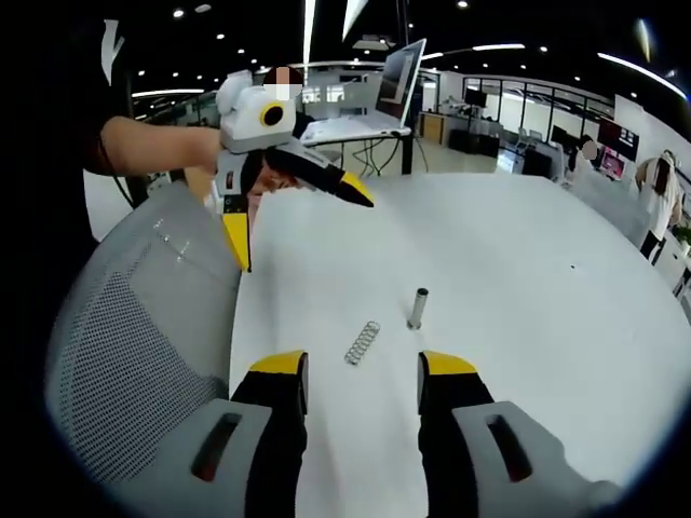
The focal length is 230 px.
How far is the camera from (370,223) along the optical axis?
42.1 cm

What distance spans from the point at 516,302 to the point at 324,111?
509.8 cm

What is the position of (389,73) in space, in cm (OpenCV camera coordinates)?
(10.6, -56.5, 54.5)

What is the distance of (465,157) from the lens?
3.948 m

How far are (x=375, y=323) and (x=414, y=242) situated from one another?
0.175 metres

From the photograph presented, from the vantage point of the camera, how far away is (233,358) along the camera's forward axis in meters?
0.209

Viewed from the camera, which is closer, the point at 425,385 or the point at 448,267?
the point at 425,385

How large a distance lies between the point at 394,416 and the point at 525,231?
1.491ft

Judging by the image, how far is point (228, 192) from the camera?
0.170 meters

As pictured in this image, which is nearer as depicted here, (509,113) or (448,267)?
(448,267)

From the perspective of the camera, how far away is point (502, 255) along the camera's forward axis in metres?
0.339

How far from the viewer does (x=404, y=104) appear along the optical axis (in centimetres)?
44.1

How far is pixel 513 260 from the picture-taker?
1.071 feet

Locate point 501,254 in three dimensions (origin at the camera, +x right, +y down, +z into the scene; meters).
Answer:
(0.255, -0.001, 0.341)

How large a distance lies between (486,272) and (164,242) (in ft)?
1.487

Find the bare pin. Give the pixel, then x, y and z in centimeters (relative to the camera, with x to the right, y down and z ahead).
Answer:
[418,308], at (6.3, 5.3, 21.9)

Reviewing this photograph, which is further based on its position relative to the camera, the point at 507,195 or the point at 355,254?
the point at 507,195

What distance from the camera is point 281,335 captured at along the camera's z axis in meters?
0.238

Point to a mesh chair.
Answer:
[140, 324]

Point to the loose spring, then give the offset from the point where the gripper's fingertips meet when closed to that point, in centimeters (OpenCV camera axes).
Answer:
(363,343), offset (0.5, 3.2, 10.3)
